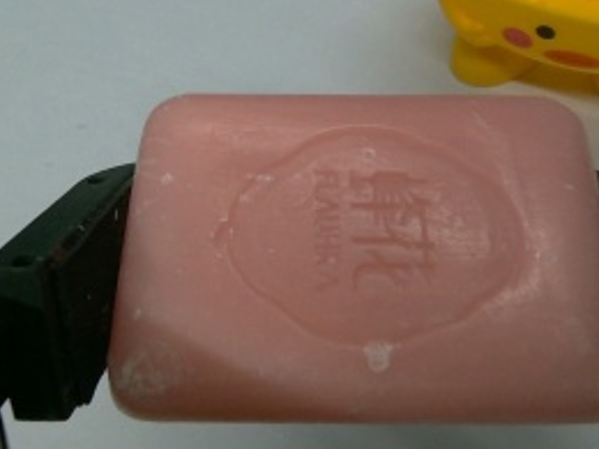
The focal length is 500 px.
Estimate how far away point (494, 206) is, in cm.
7.6
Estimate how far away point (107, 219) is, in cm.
7.7
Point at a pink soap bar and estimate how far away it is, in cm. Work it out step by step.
Position in the image: (369, 282)
Opposite edges: (372, 97), (372, 420)
Span in the image = 420 - 97 = 323 px
Actual span ~ 4.9 cm
Depth = focal length * actual span / span in the image = 500 * 4.9 / 323 = 7.6 cm
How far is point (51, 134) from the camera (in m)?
0.235
